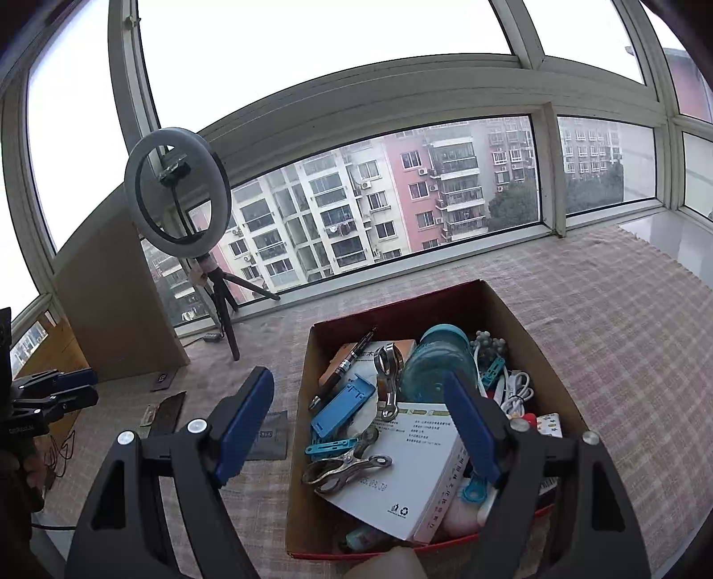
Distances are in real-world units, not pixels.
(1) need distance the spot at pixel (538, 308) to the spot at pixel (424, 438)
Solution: ~329 millimetres
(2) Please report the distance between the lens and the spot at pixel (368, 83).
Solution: ~371 millimetres
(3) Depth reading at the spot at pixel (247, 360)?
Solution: ~507 millimetres
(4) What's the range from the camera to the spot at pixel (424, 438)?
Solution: ~198 millimetres
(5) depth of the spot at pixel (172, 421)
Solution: ~388 millimetres
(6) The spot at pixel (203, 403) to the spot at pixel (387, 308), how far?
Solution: ~382 millimetres
